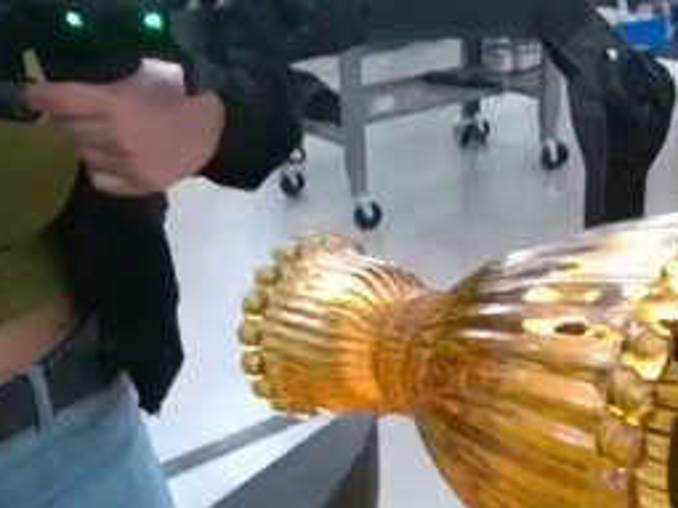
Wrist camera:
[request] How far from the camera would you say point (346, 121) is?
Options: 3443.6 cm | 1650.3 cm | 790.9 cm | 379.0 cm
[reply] 379.0 cm
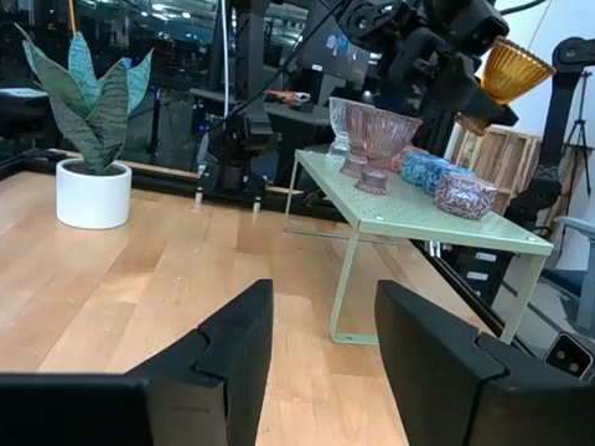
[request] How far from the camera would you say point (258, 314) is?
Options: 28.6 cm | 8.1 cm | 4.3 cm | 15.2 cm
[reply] 8.1 cm
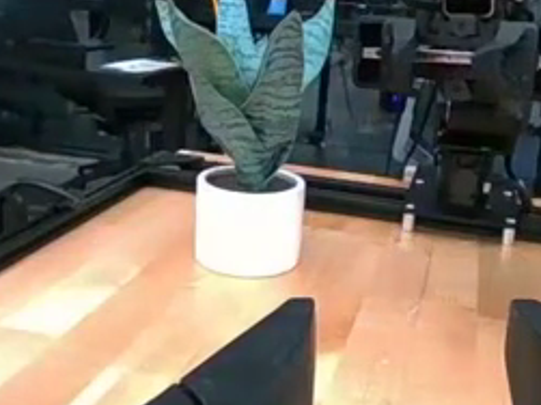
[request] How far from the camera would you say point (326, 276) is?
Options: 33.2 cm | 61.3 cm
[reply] 61.3 cm
